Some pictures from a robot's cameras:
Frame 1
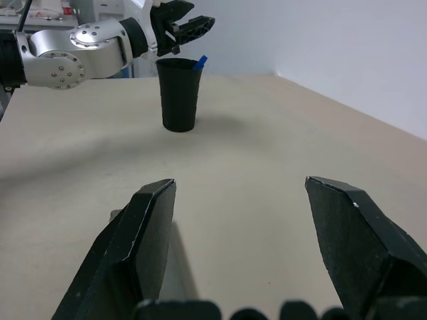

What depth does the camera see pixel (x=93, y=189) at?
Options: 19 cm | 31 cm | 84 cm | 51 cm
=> 31 cm
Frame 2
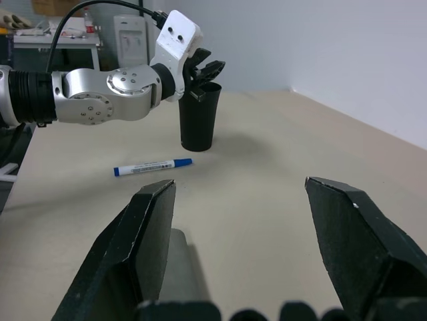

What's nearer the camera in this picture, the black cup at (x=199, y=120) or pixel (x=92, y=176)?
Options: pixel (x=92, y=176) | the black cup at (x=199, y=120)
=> pixel (x=92, y=176)
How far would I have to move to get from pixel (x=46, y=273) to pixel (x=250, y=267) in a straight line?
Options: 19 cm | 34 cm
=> 19 cm
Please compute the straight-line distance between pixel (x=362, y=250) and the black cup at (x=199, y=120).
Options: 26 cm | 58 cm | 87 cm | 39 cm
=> 39 cm
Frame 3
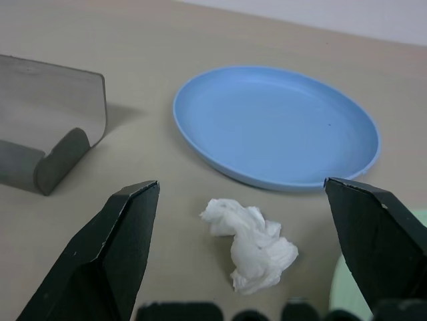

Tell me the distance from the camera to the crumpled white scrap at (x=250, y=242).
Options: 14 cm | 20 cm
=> 14 cm
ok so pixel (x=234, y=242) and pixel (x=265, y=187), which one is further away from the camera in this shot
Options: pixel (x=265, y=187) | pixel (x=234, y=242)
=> pixel (x=265, y=187)
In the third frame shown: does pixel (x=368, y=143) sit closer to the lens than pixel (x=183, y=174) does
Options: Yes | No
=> No
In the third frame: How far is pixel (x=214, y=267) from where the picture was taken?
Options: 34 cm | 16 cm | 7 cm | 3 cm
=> 16 cm
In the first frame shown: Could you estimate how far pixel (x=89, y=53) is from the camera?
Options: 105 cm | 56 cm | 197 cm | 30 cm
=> 30 cm
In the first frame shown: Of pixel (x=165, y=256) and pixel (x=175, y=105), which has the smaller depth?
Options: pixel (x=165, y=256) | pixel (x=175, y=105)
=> pixel (x=165, y=256)
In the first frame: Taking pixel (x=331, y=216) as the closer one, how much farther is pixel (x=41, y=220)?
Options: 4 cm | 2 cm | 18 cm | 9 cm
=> 18 cm
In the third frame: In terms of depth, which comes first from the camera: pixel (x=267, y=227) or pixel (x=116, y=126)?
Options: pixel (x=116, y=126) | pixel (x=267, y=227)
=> pixel (x=267, y=227)
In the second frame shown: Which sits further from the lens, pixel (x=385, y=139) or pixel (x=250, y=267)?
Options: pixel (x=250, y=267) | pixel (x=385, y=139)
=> pixel (x=385, y=139)
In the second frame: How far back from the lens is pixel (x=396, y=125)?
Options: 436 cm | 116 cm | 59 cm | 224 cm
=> 59 cm
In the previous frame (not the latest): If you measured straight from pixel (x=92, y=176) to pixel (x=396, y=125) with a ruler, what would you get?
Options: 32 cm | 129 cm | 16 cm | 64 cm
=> 64 cm
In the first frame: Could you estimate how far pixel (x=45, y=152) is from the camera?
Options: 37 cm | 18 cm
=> 37 cm
